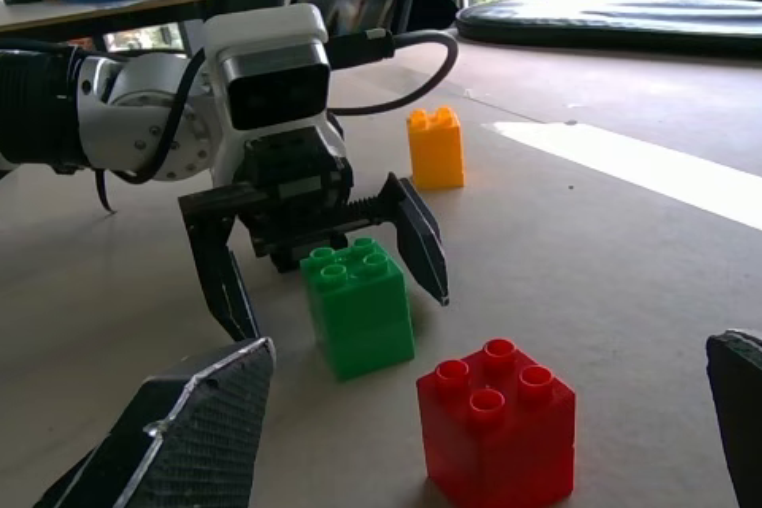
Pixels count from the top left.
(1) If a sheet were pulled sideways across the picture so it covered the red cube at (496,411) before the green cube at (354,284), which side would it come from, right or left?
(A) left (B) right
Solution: B
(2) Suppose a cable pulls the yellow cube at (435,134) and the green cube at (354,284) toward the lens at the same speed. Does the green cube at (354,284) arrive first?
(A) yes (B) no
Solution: A
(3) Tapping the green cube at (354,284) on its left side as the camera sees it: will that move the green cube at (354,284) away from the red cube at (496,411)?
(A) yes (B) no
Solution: B
